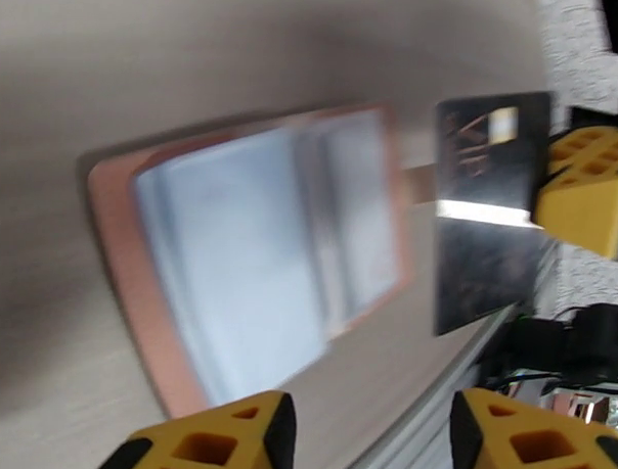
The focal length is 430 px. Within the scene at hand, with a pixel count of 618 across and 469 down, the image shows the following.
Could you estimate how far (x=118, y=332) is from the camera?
0.416ft

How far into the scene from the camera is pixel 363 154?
0.201 metres

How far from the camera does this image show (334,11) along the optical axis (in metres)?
0.190

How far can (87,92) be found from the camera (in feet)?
0.366

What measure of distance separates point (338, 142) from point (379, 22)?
0.291ft

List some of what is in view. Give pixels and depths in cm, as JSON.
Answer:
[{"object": "dark card", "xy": [482, 264], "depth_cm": 14.7}]

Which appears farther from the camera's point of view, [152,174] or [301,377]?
[301,377]

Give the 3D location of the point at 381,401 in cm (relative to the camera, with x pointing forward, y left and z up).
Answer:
(25.4, -4.3, -10.6)

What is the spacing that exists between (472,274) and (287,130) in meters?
0.088

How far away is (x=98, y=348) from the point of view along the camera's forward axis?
12.1cm

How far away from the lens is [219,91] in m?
0.149

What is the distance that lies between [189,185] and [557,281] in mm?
791

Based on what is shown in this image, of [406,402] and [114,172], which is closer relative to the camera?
[114,172]

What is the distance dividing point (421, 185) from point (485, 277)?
124mm

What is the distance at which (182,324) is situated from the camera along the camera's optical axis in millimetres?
136

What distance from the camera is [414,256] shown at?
26.9 centimetres

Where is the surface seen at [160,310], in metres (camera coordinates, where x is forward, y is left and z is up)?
(0.132, 0.049, -0.025)

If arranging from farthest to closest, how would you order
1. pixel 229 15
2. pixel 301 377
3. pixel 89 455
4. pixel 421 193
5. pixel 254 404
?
pixel 421 193 → pixel 301 377 → pixel 229 15 → pixel 89 455 → pixel 254 404
